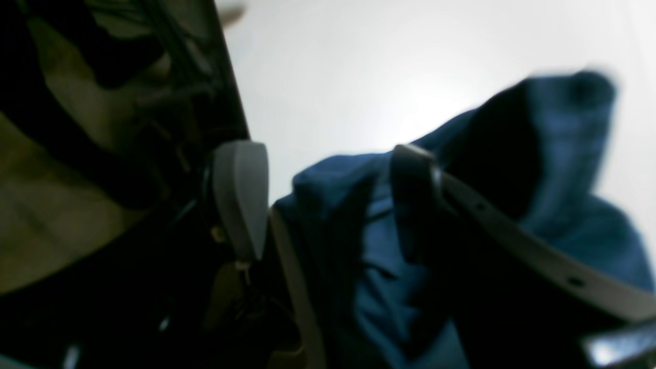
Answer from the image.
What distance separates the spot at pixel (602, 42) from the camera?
0.260 m
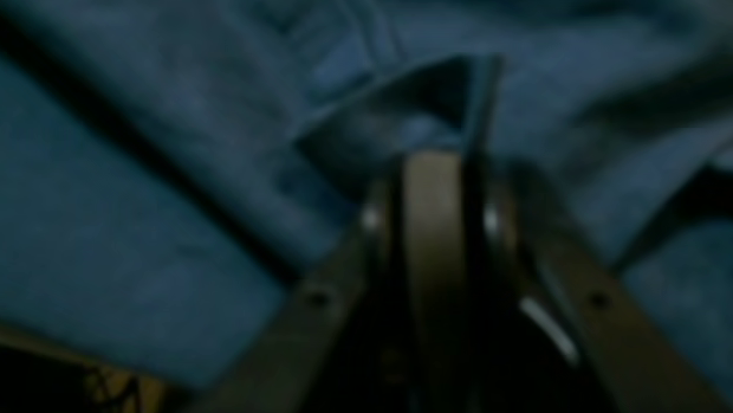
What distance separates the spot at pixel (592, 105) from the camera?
0.114 m
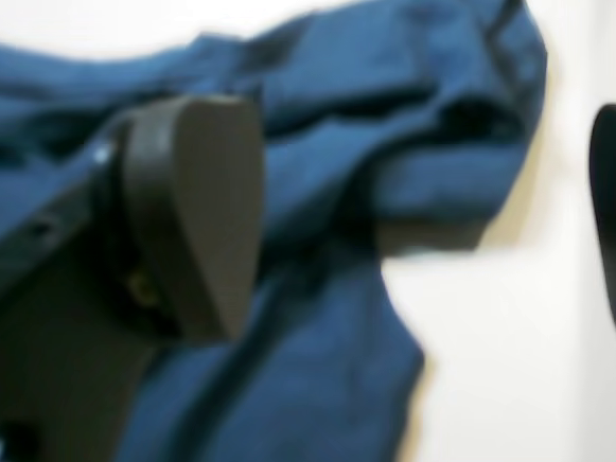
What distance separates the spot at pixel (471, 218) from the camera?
0.261 m
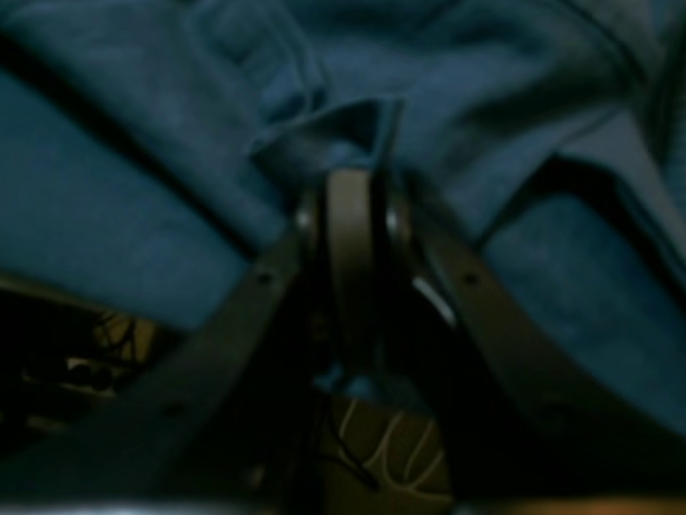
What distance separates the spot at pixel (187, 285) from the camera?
0.127 m
